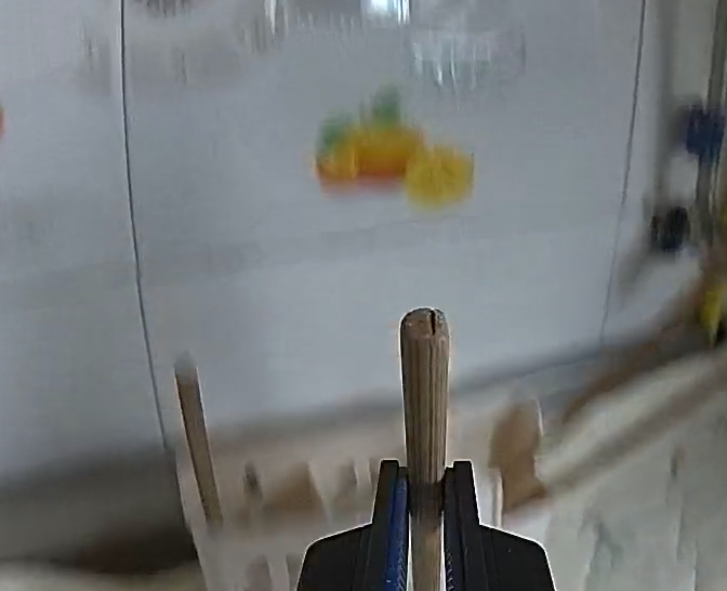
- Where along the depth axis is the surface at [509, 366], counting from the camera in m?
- 0.46 meters
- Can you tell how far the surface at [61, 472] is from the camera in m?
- 0.35 meters
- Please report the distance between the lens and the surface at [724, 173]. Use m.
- 0.48 meters
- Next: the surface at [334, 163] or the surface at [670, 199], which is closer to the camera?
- the surface at [334, 163]
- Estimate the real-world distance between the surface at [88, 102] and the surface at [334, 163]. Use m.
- 0.13 meters
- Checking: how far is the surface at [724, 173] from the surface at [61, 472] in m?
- 0.53 meters
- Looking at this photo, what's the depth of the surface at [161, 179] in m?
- 0.32 meters
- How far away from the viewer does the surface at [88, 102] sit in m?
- 0.29 meters
